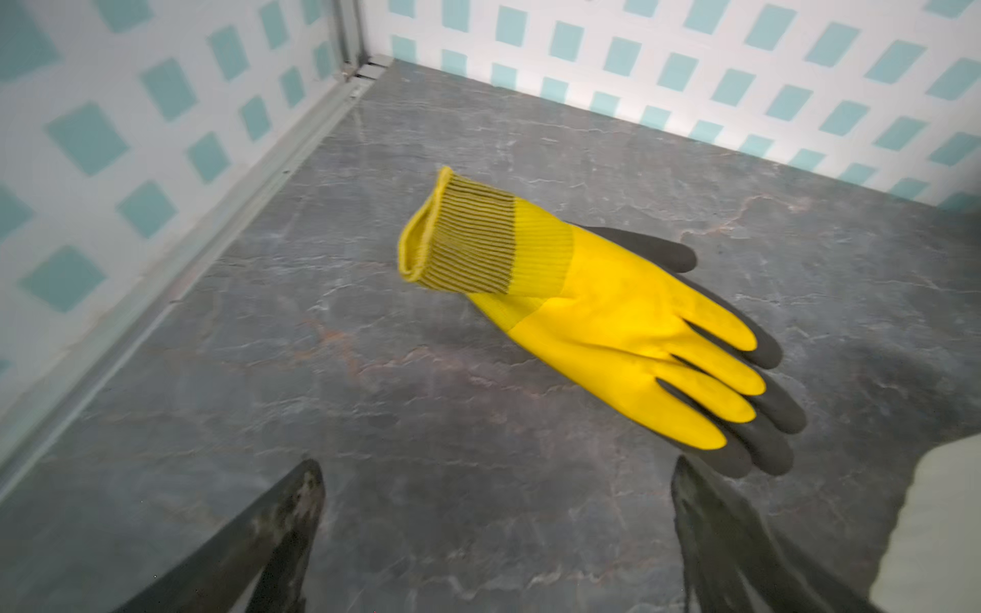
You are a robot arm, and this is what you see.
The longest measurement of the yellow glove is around 228 mm.
